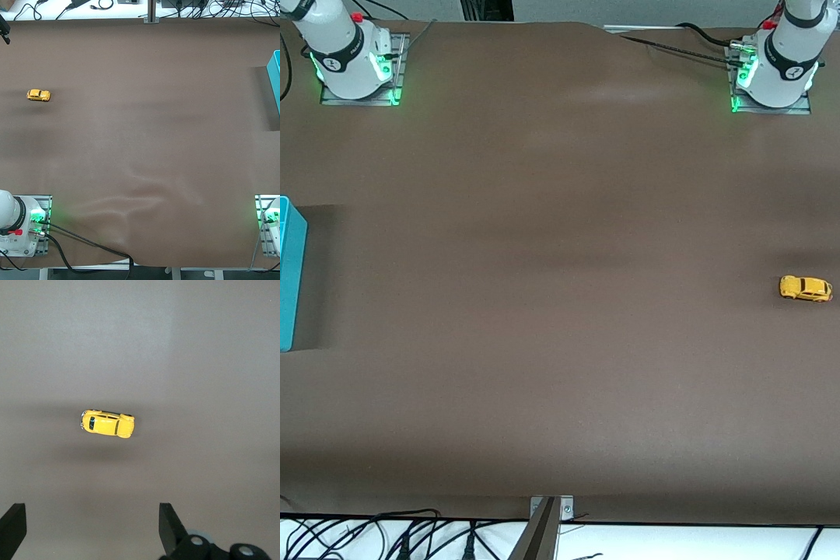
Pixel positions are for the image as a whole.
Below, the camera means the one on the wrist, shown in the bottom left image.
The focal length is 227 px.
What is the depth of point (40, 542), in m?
0.541
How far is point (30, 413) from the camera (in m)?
0.465
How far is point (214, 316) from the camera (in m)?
0.430
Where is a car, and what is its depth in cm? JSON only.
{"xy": [107, 424], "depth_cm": 44.2}
